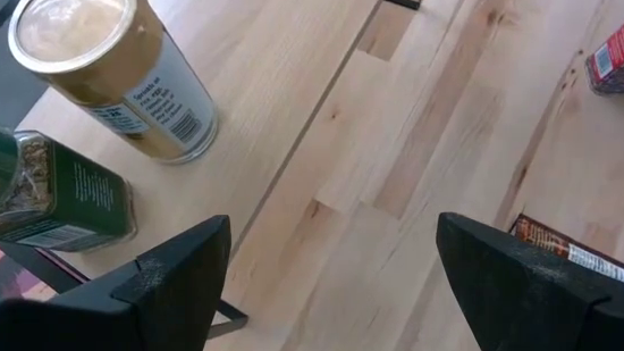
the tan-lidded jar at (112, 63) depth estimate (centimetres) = 14.6
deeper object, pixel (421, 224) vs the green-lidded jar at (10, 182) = pixel (421, 224)
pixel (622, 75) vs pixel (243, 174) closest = pixel (243, 174)
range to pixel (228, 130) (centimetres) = 24.8
